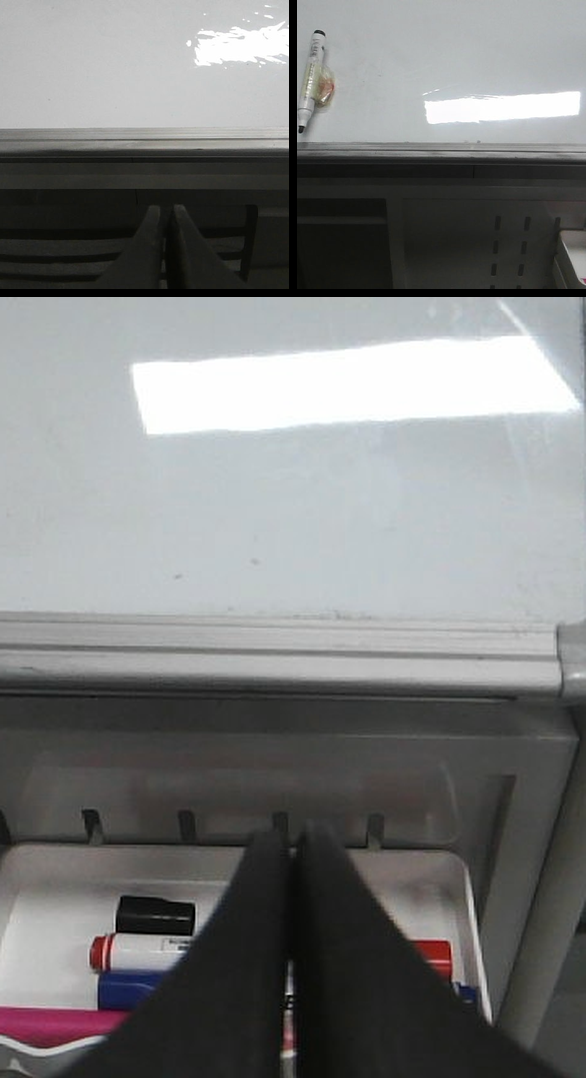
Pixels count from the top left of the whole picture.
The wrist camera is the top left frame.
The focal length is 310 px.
1. I need the distance from the fingertips to the whiteboard at (120, 70). [m] Reply in plain English.
That's about 0.172 m.
